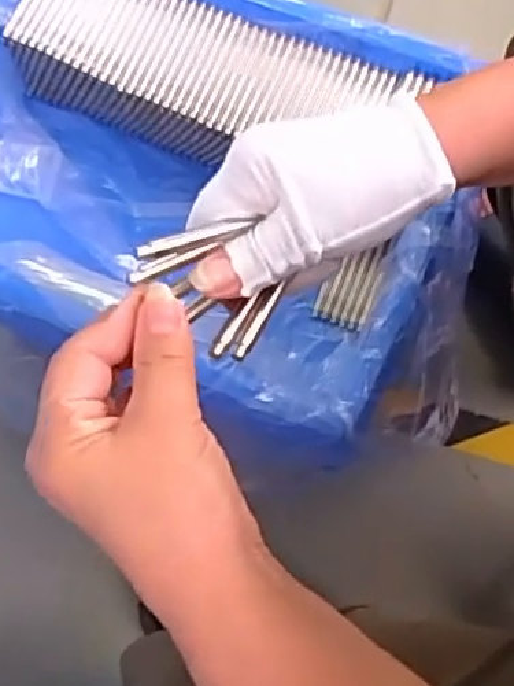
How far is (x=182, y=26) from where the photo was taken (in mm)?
657

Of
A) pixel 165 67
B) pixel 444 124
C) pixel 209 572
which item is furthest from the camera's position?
pixel 165 67

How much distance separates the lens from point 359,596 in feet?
2.597

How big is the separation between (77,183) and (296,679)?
0.517m

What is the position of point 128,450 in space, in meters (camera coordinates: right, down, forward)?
(-0.046, 0.039, 0.306)

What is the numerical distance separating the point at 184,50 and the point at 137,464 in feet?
1.474

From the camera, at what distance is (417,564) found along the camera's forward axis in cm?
80.4

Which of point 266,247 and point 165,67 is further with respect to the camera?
point 165,67

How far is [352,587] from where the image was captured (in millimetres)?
795

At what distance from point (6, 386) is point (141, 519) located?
1.320 ft

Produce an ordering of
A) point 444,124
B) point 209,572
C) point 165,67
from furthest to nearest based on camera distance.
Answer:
point 165,67
point 444,124
point 209,572

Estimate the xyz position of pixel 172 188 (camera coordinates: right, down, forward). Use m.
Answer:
(-0.072, -0.134, 0.710)

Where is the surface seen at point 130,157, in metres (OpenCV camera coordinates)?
(-0.109, -0.163, 0.722)

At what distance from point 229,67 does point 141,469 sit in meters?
0.437

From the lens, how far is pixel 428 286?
1.885 ft

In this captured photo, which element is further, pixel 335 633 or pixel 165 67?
pixel 165 67

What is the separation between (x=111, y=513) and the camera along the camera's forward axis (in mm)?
301

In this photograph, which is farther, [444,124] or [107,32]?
[107,32]

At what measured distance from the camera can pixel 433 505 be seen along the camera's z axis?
2.706 feet

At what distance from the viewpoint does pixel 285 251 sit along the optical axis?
0.333 meters

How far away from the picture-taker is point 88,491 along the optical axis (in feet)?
0.992

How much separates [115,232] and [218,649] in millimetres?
465

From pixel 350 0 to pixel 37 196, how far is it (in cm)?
92.4
